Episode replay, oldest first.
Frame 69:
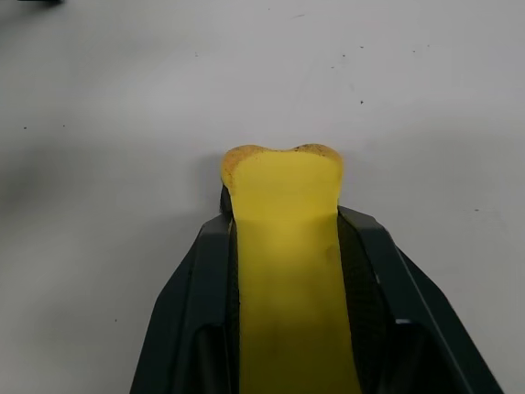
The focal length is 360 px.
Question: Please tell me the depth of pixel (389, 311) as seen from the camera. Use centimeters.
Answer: 6.4 centimetres.

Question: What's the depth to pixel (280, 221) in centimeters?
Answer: 9.3 centimetres.

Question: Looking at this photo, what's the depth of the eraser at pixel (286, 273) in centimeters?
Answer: 8.8 centimetres.

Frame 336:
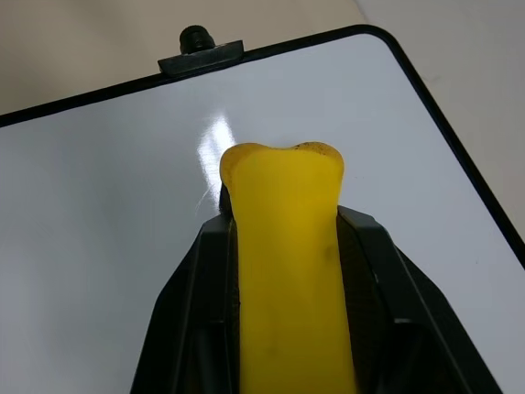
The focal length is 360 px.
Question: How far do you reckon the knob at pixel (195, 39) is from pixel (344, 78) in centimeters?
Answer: 5.6 centimetres.

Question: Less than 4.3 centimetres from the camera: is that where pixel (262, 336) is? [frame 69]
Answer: Nope.

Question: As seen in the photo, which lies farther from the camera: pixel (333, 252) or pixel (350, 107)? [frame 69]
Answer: Pixel (350, 107).

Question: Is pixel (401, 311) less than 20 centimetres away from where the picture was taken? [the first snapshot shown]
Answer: Yep.

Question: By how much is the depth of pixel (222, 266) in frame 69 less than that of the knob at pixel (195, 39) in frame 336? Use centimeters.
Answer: 5.8 centimetres.

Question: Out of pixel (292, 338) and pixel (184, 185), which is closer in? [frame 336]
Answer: Pixel (292, 338).

